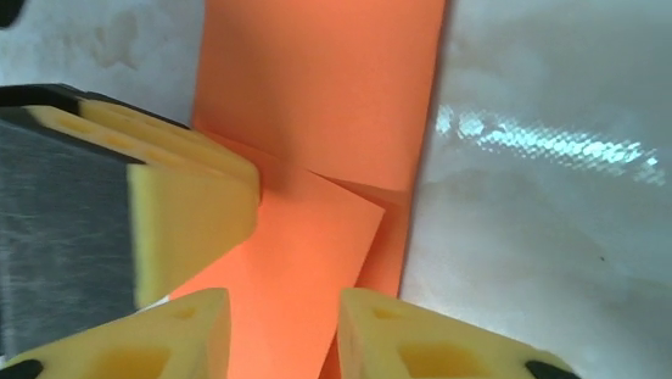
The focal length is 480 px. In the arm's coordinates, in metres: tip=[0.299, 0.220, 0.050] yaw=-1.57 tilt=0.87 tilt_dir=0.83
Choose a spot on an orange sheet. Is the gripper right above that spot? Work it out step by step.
Orange sheet: at (304, 252)
Spot straight below the gripper: (394, 273)
Offset right in the picture: about -0.030 m
Offset up in the picture: about 0.002 m
Picture right, in the arm's axes = (cos(yaw), sin(yaw)) = (cos(-1.57), sin(-1.57)) = (0.001, -1.000)
Picture up, in the arm's axes = (-sin(yaw), cos(yaw)) = (1.000, 0.001)
Move = offset right * picture right + offset up * picture up = -0.030 * (0.001, -1.000) + 0.002 * (1.000, 0.001) = (0.002, 0.030) m
Target = tip + move = (0.299, 0.220) + (0.002, 0.030) = (0.301, 0.250) m
Distance to move = sqrt(0.002^2 + 0.030^2) = 0.030 m
Lined up (within 0.02 m)? 0.030 >= 0.02, so no
